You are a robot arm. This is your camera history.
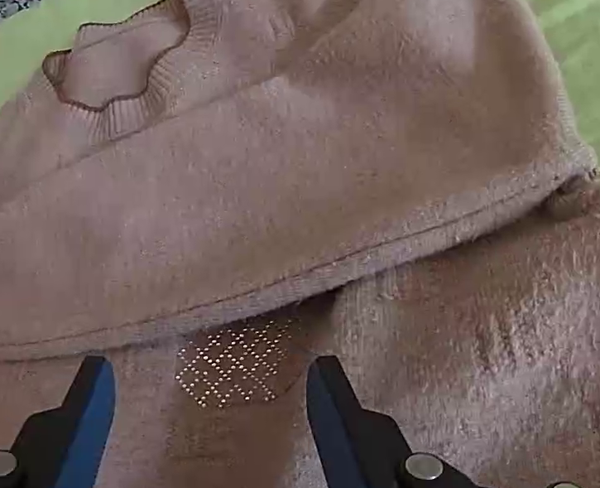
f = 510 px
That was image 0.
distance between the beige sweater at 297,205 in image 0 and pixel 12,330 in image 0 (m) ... 0.164
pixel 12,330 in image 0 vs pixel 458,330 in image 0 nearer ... pixel 458,330 in image 0
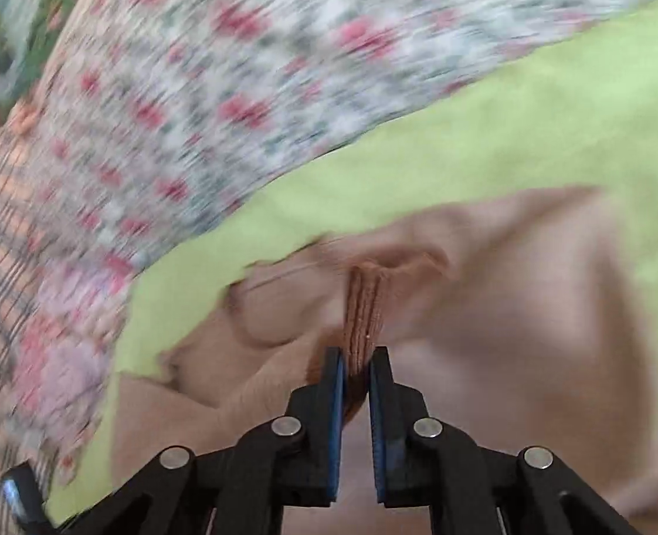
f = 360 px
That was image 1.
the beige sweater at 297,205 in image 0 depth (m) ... 0.215
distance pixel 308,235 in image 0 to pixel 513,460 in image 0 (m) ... 0.110
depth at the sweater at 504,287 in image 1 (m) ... 0.174
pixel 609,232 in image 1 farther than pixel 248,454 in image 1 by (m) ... 0.076
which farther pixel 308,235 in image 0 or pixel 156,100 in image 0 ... pixel 156,100 in image 0
